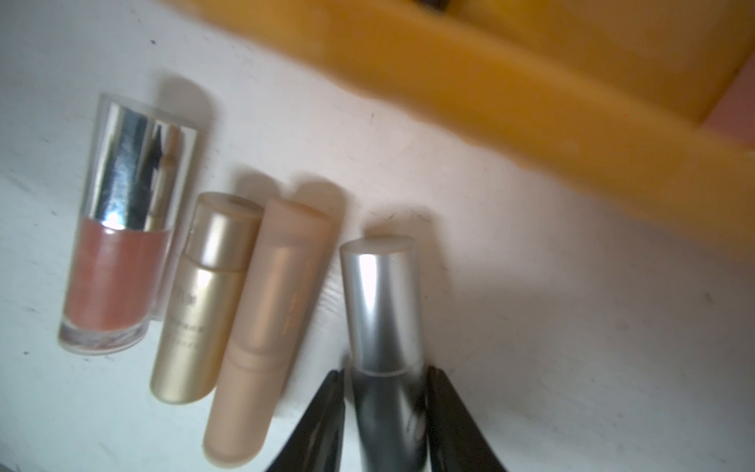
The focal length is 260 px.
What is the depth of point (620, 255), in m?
0.08
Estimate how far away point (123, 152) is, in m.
0.07
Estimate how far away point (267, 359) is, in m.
0.08
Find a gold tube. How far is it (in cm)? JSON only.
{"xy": [213, 262], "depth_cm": 7.8}
